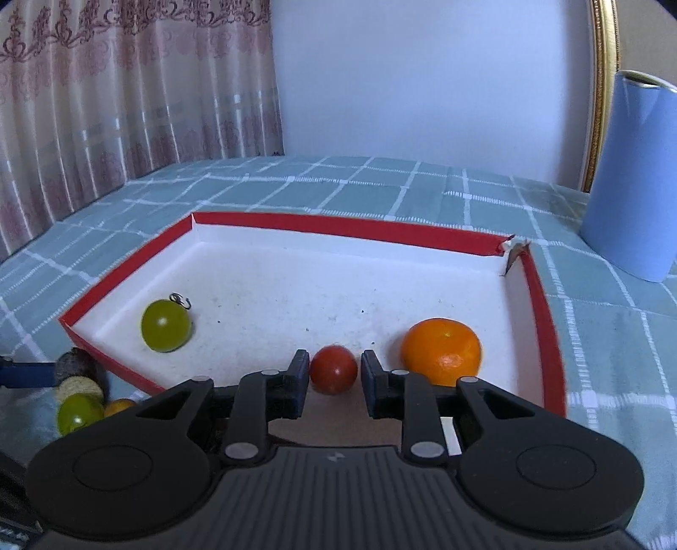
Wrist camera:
Q1. Can you tell how far the red cherry tomato at 333,369 is from the camera in centimeters? Number only.
A1. 13.7

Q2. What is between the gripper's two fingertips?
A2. a small round red tomato

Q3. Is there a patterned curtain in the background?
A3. Yes, a patterned curtain hangs in the background on the left.

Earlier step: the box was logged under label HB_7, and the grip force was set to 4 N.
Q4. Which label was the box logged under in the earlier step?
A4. HB_7

Q5. Along the viewing direction, how far away is the spot at pixel 462,273 in centimeters? Number only.
A5. 23.6

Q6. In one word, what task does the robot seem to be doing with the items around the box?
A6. sorting

